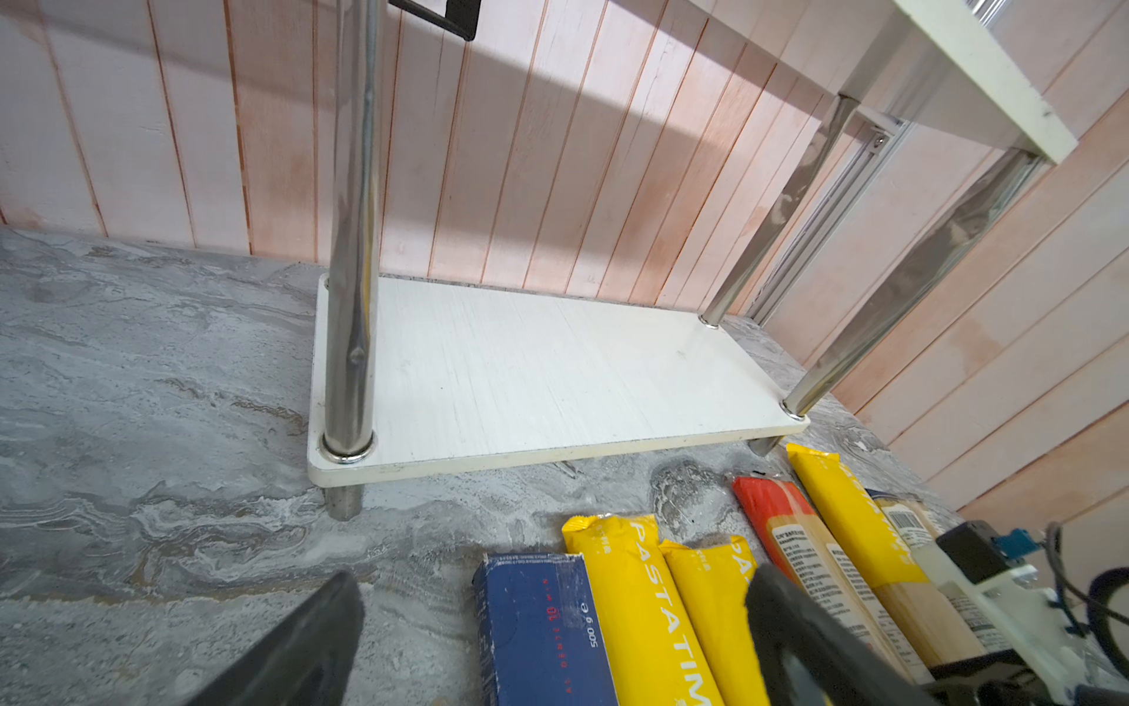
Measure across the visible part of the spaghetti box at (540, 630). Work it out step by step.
Physical size ≈ 7.0 cm
Edge pixels: (479, 636), (599, 625)
Size in pixels = √((599 - 479)² + (636 - 625)²) = 121 px
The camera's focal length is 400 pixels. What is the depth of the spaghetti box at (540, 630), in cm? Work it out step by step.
Depth = focal length · physical size / size in pixels = 400 · 7.0 / 121 = 23.1 cm
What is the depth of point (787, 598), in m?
0.080
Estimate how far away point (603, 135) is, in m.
0.530
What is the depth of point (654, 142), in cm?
56.3
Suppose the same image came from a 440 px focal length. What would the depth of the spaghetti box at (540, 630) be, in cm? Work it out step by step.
Depth = focal length · physical size / size in pixels = 440 · 7.0 / 121 = 25.5 cm
